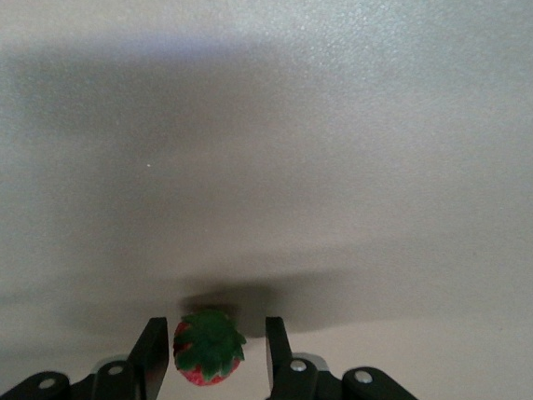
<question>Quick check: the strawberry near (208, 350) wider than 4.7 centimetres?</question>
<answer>No.</answer>
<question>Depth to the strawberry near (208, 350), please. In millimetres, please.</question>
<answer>Around 142 millimetres.</answer>
